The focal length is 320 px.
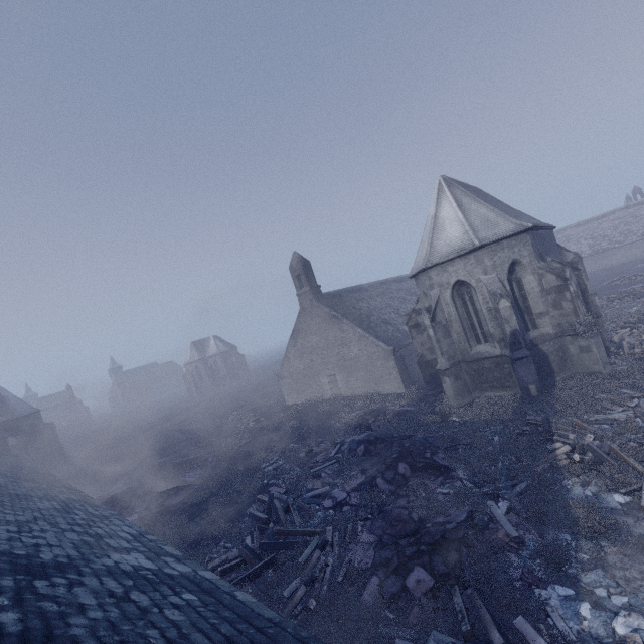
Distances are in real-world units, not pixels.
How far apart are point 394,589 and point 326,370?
21.0 m

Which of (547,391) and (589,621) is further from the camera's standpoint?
(547,391)

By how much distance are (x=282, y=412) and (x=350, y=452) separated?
605 inches

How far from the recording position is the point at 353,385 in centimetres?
2628

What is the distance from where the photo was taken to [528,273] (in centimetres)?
1555

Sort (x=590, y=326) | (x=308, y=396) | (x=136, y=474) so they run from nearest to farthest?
(x=590, y=326)
(x=136, y=474)
(x=308, y=396)

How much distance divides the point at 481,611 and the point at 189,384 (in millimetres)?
77419

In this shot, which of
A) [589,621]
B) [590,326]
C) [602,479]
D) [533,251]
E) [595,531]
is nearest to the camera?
[589,621]

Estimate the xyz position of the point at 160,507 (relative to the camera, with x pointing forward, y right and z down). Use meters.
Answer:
(17.08, -8.57, 9.85)

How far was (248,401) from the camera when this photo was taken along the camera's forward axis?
41.4 meters

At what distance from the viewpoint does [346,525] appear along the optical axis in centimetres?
1011

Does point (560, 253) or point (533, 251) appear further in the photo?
point (560, 253)

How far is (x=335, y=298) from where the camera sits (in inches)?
1152

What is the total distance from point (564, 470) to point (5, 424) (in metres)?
49.9

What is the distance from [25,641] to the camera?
2.47 m

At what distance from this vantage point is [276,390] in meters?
42.6

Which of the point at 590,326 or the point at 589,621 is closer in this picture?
the point at 589,621

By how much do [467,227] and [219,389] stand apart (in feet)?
209

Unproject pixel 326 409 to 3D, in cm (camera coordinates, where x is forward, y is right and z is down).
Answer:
(2548, 36, 689)

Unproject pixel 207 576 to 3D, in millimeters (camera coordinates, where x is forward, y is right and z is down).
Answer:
(5609, -1990, 4426)

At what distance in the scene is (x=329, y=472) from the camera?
1434 centimetres

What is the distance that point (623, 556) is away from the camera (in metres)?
6.54

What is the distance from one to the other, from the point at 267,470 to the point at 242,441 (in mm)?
7354
